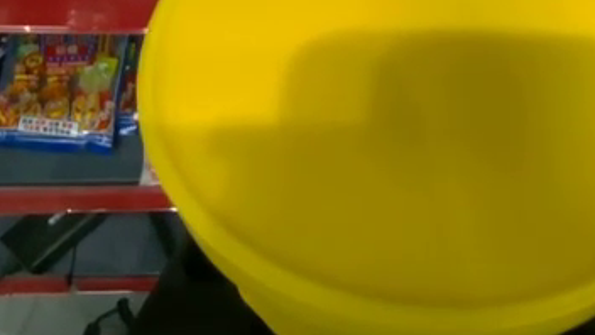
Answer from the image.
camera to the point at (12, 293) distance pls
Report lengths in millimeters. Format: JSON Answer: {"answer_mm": 1120}
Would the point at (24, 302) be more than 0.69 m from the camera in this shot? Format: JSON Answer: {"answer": true}
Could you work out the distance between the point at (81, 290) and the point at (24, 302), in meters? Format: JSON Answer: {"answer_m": 0.139}
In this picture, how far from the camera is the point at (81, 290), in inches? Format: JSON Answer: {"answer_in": 44.0}
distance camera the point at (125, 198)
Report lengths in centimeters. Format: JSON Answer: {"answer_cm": 76.0}
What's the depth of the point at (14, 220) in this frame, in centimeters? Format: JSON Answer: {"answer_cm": 111.3}
